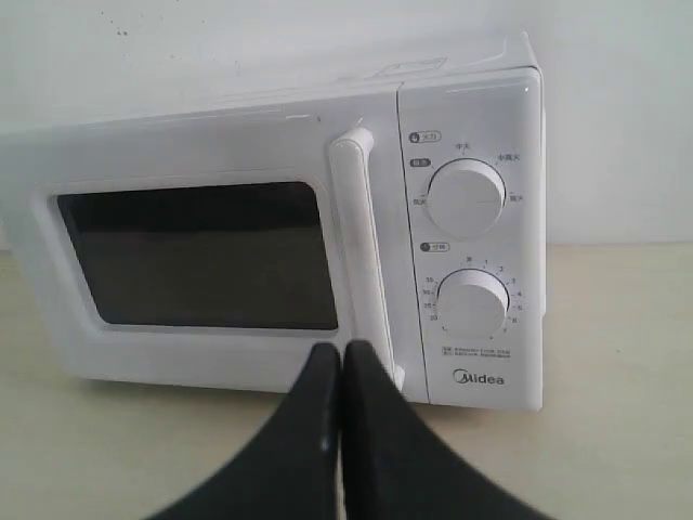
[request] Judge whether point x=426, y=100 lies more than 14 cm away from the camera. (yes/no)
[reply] yes
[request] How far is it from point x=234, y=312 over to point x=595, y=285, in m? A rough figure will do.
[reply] They're about 0.38 m apart.
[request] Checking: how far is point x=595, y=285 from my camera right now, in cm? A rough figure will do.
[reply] Maybe 56 cm.
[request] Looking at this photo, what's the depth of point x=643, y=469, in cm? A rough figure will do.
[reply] It's about 35 cm away.
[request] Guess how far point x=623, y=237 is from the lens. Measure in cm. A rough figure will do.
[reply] I'd estimate 63 cm.
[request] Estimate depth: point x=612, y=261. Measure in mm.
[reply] About 605 mm from the camera.
